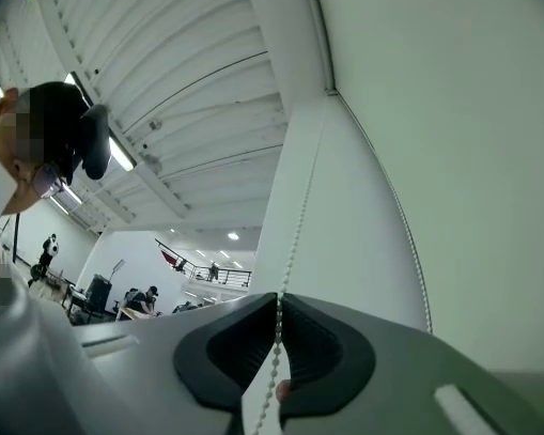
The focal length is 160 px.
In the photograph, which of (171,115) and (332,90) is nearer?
(332,90)

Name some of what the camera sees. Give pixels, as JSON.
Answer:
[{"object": "chain", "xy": [291, 257]}]

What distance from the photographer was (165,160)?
5.178ft

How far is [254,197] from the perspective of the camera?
179.5 centimetres

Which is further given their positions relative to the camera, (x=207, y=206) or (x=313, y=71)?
(x=207, y=206)

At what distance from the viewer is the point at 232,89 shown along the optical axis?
37.38 inches

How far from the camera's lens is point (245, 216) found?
185.5 cm

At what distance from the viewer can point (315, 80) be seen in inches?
25.19

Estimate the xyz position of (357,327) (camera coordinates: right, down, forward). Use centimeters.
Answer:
(4.1, 5.4, 6.3)

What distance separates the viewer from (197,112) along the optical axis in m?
1.120

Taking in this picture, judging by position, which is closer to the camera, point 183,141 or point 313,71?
point 313,71

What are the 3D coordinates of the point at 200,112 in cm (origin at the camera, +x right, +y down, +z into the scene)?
(-58.4, -84.0, 111.8)

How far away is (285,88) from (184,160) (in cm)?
125.7

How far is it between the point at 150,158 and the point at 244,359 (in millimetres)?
1589

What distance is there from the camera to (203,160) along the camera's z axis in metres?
1.511

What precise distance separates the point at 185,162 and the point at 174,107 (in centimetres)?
59.0

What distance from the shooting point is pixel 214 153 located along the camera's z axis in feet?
4.653

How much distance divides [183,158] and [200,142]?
0.324m
